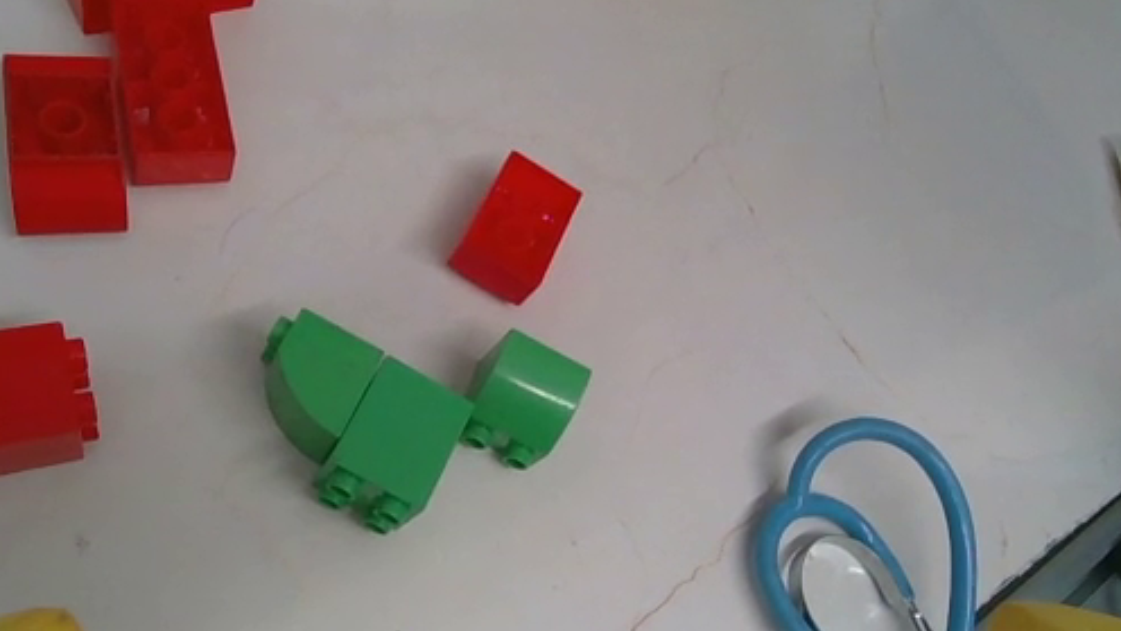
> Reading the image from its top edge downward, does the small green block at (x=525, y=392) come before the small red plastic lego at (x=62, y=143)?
No.
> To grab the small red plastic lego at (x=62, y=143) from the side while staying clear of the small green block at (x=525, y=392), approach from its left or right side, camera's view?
Left.
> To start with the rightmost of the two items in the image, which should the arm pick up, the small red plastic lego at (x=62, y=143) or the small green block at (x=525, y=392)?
The small green block.
